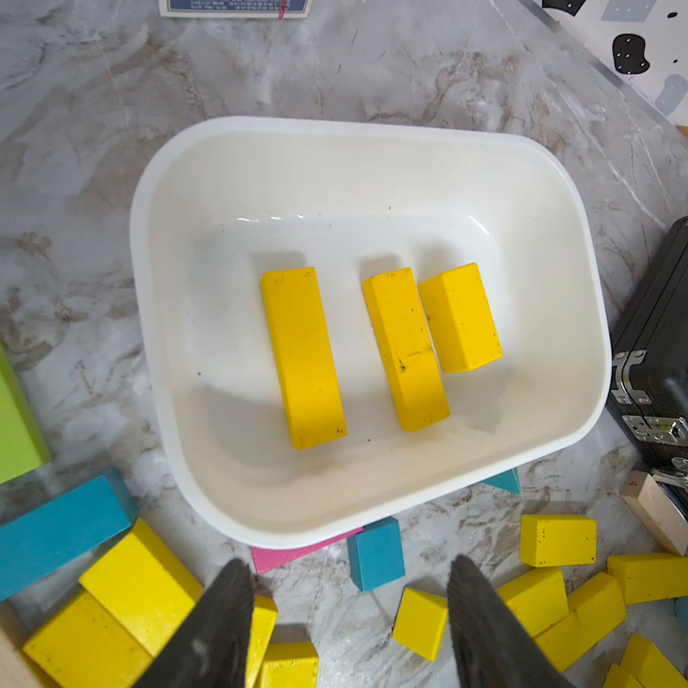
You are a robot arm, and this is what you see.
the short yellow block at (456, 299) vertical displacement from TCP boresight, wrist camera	up by 0.014 metres
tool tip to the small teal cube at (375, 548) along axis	0.085 metres
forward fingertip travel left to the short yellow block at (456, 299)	0.156 metres
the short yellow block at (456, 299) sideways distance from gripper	right by 0.062 metres
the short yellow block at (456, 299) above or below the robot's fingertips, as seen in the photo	above
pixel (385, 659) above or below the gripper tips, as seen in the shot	below
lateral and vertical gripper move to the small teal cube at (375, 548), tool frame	right by 0.013 metres and down by 0.098 metres
